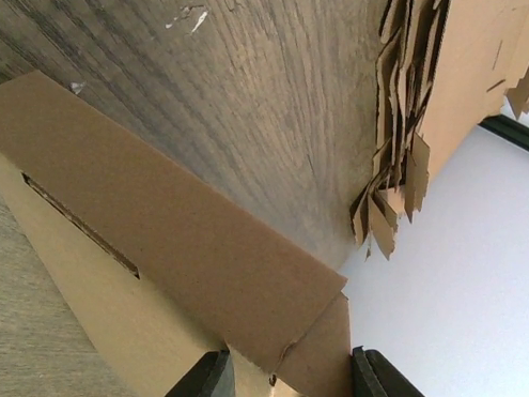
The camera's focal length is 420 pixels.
To point straight at the paper box at (168,273), the robot's hand shifts in its camera picture up.
In the left-right direction, the paper box at (168,273) is displaced from the claw by 3.0 centimetres left.
In camera coordinates, the paper box at (168,273) has a depth of 10.1 centimetres.
